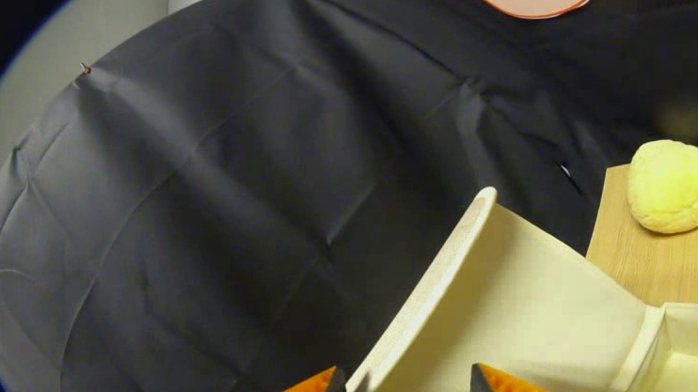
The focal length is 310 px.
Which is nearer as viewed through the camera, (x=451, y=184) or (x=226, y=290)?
(x=226, y=290)

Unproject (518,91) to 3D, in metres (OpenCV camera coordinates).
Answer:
(0.416, -0.332, 0.676)

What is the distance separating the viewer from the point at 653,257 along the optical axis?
0.935ft

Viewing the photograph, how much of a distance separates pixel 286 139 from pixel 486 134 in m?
0.498

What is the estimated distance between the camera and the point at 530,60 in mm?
585

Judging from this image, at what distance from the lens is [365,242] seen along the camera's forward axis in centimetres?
63.6

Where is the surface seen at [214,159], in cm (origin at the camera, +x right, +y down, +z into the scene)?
(-29.0, -9.8, 61.7)

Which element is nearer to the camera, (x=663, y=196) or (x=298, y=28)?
(x=663, y=196)

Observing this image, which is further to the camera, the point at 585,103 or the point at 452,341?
the point at 585,103

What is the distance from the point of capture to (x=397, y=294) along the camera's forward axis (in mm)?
613

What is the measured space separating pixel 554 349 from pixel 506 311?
4.5 cm

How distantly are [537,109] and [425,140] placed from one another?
0.321m

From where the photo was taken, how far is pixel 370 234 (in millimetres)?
643

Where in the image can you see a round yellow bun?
(674,185)

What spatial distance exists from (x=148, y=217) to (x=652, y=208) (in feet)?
2.853

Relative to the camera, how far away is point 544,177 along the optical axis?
29.30 inches

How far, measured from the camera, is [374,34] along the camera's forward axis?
745 millimetres

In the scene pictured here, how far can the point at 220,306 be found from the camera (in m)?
0.526
